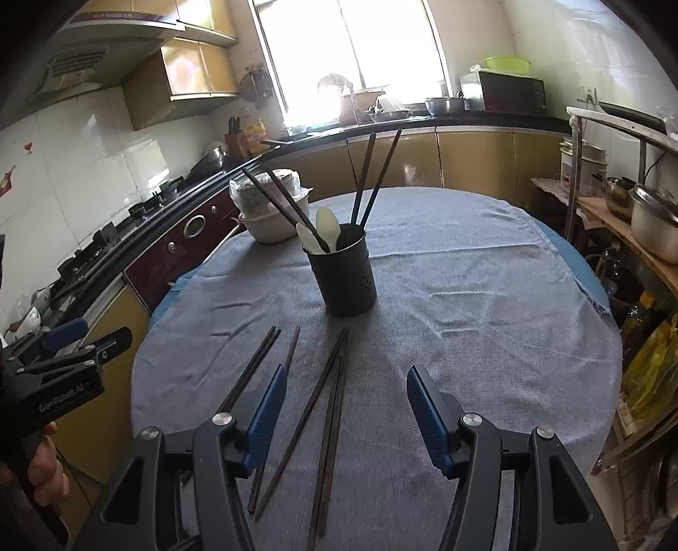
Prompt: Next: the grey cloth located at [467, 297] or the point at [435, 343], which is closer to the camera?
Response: The point at [435, 343]

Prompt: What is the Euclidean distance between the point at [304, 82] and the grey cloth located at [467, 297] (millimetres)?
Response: About 1839mm

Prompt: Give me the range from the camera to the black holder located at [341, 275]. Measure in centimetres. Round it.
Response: About 31cm

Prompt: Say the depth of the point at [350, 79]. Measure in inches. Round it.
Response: About 56in

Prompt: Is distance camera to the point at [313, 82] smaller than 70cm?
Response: No

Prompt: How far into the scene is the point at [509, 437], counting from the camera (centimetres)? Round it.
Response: About 6cm

